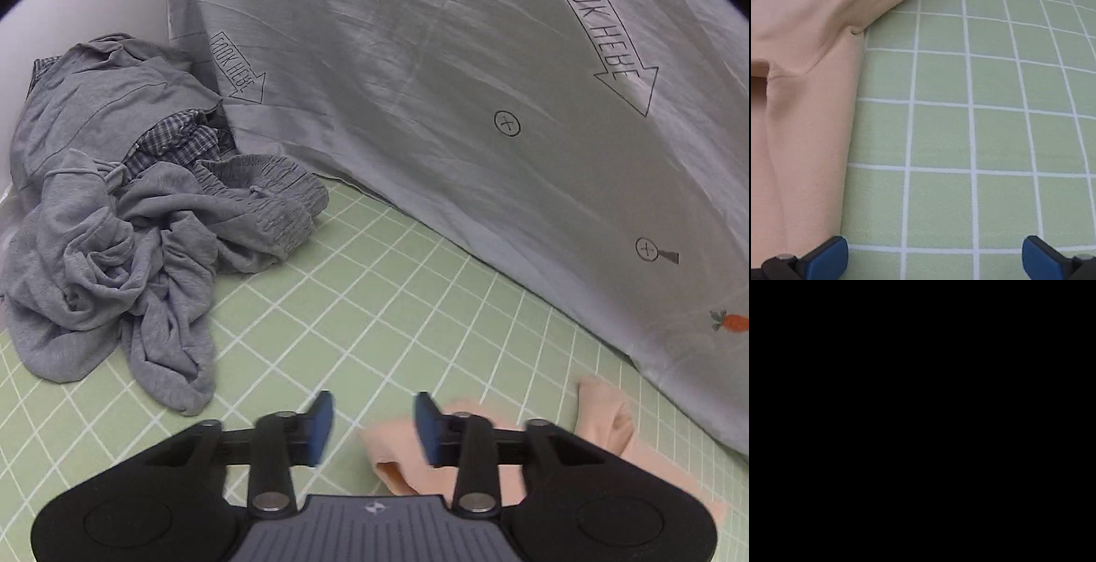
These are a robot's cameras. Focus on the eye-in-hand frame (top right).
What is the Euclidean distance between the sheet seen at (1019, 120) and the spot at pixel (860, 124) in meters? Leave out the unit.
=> 0.103
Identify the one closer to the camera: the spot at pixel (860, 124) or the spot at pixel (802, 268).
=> spot at pixel (802, 268)
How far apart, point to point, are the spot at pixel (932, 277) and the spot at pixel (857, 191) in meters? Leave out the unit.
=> 0.063
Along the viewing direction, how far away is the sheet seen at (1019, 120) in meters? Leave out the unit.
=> 0.209
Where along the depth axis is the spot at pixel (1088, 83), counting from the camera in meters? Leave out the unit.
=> 0.231
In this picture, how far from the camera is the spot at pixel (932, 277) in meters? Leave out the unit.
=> 0.158
